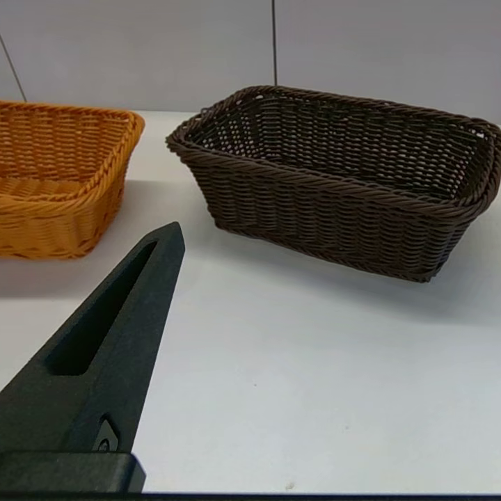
Measure the dark basket for me, longest side.
approx. 26.8 cm
